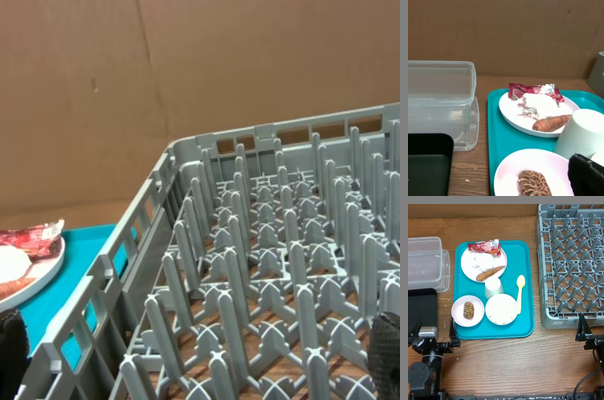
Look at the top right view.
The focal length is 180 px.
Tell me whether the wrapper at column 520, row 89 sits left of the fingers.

No.

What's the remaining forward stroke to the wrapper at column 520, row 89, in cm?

~33.5 centimetres.

